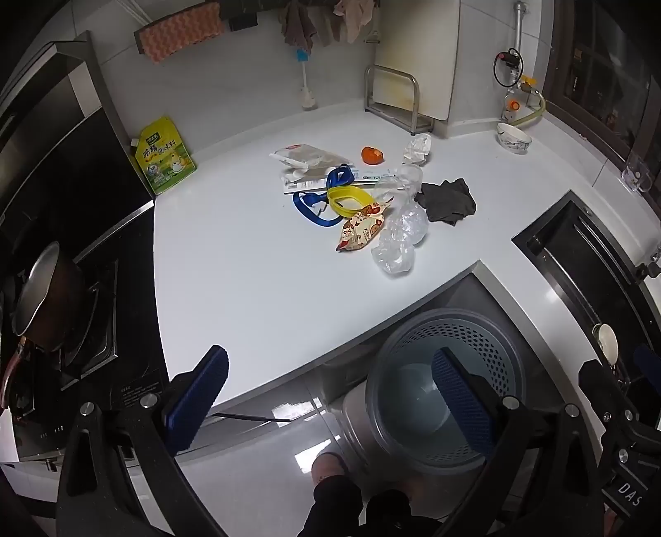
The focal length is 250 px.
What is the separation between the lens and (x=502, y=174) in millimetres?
470

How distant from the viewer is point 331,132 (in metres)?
0.589

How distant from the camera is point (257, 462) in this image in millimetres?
830

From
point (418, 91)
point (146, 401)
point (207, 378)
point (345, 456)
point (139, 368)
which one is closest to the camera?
point (146, 401)

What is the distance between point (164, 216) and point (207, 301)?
28.3cm

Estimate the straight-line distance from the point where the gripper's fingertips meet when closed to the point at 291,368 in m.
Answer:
0.174

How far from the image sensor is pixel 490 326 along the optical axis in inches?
13.91

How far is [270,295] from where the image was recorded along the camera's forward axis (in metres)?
0.337

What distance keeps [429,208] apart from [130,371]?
0.552 metres

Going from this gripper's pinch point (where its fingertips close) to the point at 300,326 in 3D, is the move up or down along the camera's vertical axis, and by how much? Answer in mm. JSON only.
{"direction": "down", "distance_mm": 27}

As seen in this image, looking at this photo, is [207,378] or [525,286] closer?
[207,378]

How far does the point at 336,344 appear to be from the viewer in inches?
11.59

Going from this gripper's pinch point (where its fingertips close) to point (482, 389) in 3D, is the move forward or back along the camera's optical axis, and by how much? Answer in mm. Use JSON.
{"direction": "back", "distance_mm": 57}

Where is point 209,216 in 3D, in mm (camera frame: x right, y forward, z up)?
(-233, 439, 117)

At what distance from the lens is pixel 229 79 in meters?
0.439

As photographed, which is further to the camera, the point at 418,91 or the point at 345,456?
the point at 345,456

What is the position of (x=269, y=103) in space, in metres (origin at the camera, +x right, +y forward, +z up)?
(-0.161, 0.541, 0.459)

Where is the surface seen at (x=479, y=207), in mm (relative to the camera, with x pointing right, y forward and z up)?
(282, 408, 132)

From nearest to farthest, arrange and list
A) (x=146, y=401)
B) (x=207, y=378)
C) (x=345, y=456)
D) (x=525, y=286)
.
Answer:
(x=146, y=401) < (x=207, y=378) < (x=525, y=286) < (x=345, y=456)

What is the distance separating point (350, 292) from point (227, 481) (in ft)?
3.631

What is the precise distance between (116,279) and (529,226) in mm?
836

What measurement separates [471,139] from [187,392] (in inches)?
31.39

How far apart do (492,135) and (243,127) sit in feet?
2.470

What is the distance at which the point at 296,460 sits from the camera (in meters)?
0.836

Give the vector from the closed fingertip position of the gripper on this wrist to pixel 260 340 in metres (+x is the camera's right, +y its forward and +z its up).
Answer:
(-0.088, 0.172, -0.046)

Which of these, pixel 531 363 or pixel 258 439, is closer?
pixel 531 363

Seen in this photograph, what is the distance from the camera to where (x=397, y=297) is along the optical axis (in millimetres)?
323
